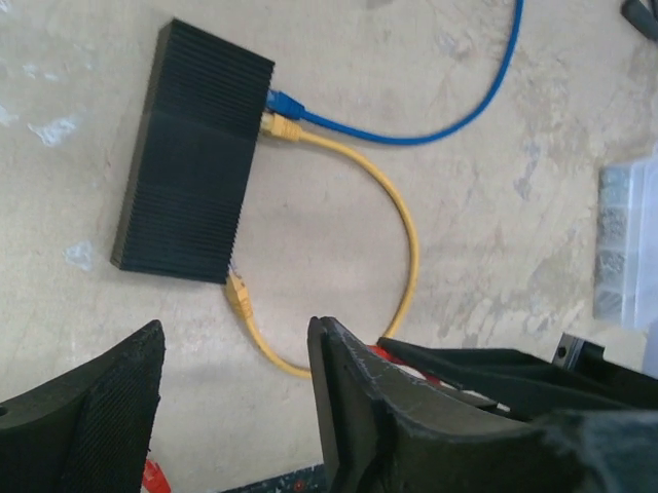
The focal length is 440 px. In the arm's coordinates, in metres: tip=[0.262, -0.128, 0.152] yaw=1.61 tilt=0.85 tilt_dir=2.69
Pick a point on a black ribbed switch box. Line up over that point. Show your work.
Black ribbed switch box: pixel (211, 76)
Going straight down, the gripper lands at: (155, 270)
Error right in the picture ≈ 0.032 m
Error up in the picture ≈ 0.109 m
Picture right, in the arm's axes = (cos(yaw), sin(yaw)) = (cos(1.61), sin(1.61)) = (-0.039, 0.999)
Picture up, in the arm's axes = (-sin(yaw), cos(yaw)) = (-0.999, -0.039)
Move = error right × picture right + error up × picture up = 0.032 × (-0.039, 0.999) + 0.109 × (-0.999, -0.039) = (-0.110, 0.028) m
Target = tip + move = (0.262, -0.128) + (-0.110, 0.028) = (0.152, -0.100) m
Distance to move = √((-0.110)² + 0.028²) = 0.114 m
Lined up already (within 0.02 m)? 0.114 ≥ 0.02, so no
